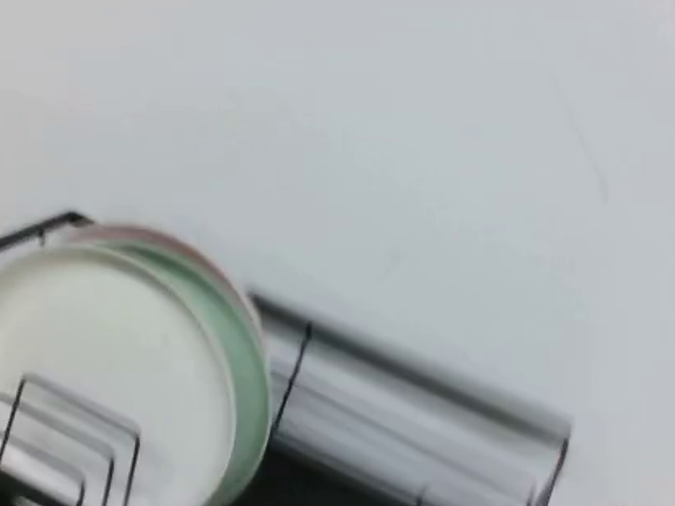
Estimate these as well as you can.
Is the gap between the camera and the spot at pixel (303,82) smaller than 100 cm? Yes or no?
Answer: yes
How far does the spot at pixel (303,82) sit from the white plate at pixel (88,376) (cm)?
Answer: 25.1 cm
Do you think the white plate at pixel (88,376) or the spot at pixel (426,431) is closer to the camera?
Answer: the white plate at pixel (88,376)
